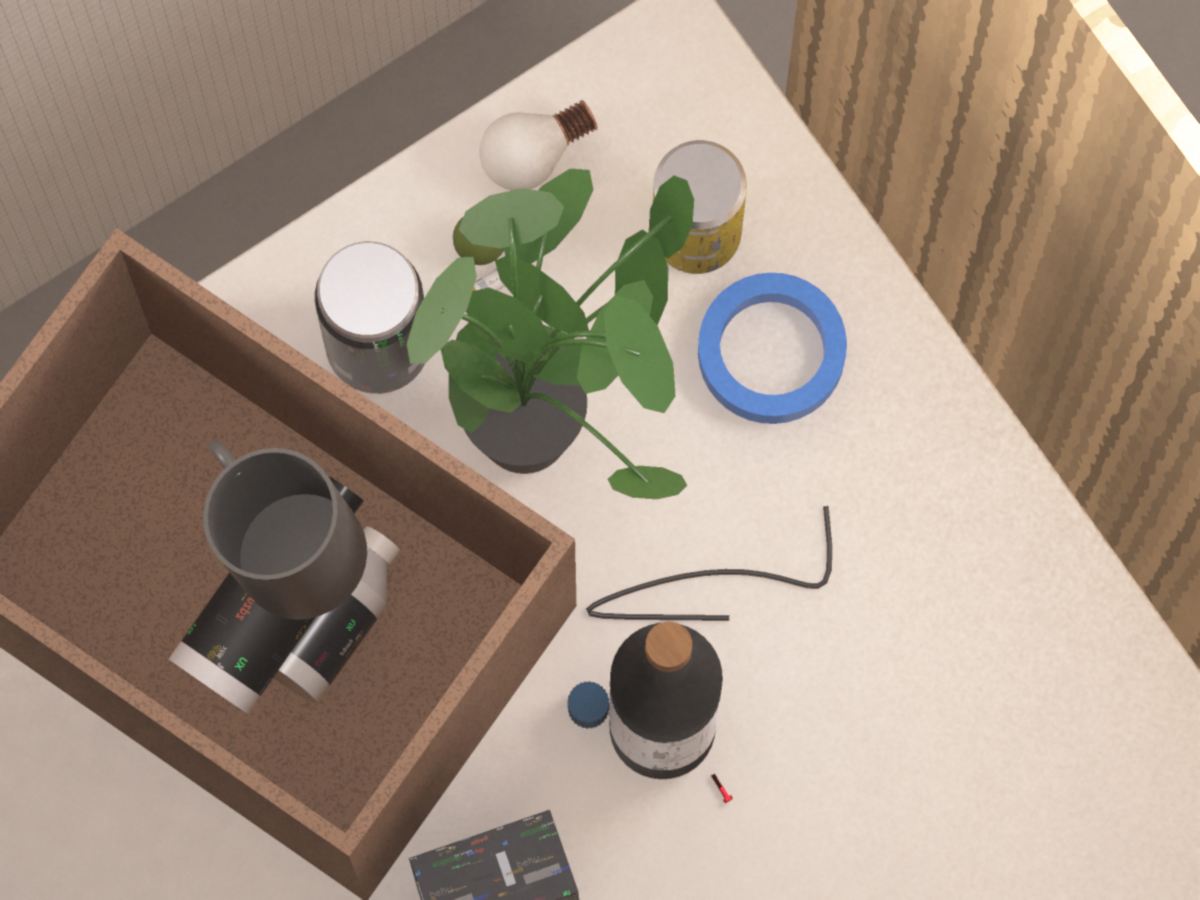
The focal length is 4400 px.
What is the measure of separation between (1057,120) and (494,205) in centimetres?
42.5

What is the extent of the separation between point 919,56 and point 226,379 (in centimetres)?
59.1

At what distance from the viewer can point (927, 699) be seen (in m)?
3.142

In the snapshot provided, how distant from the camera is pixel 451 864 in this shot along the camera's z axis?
2.963 metres

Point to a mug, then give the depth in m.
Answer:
(284, 532), 3.033 m

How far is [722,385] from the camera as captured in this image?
3172 mm

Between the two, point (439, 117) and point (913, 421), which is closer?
point (913, 421)

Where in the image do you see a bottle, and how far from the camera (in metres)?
(664, 700), 2.916 metres

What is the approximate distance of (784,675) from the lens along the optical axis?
3146 millimetres

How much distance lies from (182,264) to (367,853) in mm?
1077

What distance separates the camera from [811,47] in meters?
3.624

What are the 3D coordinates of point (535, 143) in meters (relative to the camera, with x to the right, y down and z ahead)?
(-0.047, -0.222, 3.184)

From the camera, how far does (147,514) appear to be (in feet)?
10.403

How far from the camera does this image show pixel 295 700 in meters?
3.138

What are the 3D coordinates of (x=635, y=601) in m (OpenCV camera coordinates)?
(0.025, 0.109, 3.159)

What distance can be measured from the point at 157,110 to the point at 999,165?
2.561 ft

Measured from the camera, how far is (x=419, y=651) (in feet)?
10.325

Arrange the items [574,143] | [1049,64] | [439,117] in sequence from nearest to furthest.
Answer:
[1049,64] < [574,143] < [439,117]
